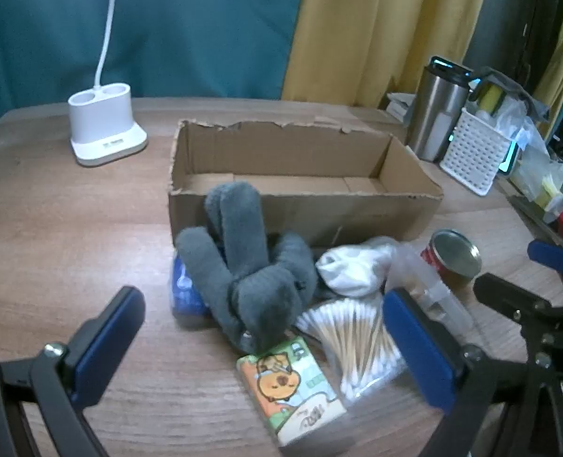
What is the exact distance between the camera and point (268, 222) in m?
0.225

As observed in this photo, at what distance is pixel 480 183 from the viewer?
0.385 meters

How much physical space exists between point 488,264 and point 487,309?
7.5cm

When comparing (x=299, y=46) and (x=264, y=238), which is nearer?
(x=264, y=238)

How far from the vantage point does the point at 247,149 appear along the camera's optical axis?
1.001 ft

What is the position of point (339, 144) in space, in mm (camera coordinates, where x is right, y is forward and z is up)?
(69, 324, 98)

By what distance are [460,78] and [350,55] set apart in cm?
22.6

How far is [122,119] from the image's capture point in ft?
1.069

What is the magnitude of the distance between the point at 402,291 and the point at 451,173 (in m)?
0.413

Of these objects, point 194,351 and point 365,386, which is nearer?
point 365,386

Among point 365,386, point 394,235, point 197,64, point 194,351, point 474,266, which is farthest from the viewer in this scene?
point 197,64

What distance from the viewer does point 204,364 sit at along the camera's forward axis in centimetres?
17.6

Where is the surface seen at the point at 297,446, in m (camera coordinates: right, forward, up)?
(0.013, 0.145, -0.140)

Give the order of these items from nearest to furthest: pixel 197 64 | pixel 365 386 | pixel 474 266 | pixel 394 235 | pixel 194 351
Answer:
pixel 365 386
pixel 194 351
pixel 474 266
pixel 394 235
pixel 197 64

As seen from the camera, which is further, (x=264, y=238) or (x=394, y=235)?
(x=394, y=235)

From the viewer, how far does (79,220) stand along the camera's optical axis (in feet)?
0.772

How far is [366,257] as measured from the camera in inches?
8.48

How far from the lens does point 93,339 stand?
6.9cm

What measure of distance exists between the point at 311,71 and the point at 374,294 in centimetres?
45.7

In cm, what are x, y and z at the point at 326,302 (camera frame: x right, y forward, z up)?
(3.5, 21.7, -5.7)

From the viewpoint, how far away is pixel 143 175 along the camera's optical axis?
30.2cm

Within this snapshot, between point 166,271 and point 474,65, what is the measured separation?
1.110 metres

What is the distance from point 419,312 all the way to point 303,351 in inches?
4.01
